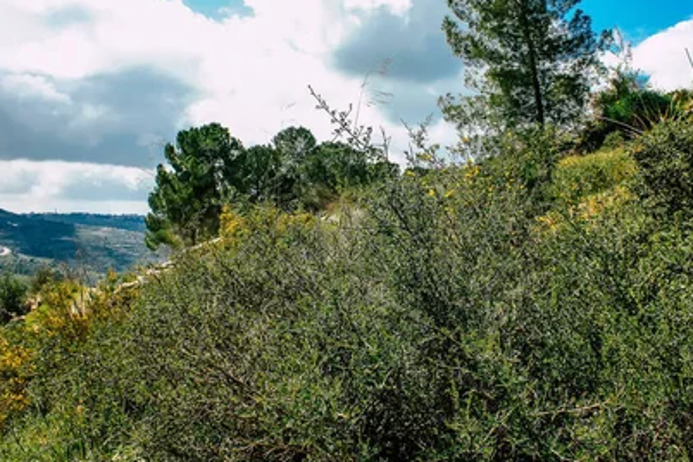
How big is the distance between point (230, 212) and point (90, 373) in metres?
5.07

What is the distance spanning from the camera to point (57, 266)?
30.4 feet

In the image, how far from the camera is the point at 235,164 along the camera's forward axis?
22531 mm

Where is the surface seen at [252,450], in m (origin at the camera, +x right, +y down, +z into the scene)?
(-0.42, 0.99, 2.53)

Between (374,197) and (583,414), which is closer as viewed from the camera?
(583,414)

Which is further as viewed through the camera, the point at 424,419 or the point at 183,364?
the point at 183,364

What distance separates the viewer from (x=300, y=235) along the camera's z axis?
4713 mm

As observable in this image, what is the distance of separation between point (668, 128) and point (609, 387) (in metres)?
2.15

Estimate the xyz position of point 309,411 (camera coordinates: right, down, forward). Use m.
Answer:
(-0.14, 0.71, 2.18)

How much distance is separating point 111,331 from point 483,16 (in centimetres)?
1375

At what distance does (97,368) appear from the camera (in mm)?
3980

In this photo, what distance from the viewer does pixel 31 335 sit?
700 centimetres

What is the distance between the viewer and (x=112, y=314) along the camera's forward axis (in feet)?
23.3

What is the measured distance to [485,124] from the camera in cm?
612

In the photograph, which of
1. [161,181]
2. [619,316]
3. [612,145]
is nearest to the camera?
[619,316]

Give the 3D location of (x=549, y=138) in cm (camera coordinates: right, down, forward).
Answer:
(276, -125, 695)

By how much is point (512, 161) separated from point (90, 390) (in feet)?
14.0

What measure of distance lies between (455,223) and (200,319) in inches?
71.3

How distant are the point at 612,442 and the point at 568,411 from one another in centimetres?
21

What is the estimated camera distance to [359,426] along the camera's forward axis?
7.44ft

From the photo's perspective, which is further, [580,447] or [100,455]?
[100,455]

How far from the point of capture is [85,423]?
3578 millimetres

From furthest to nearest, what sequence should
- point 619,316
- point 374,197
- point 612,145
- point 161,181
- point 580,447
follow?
1. point 161,181
2. point 612,145
3. point 374,197
4. point 619,316
5. point 580,447
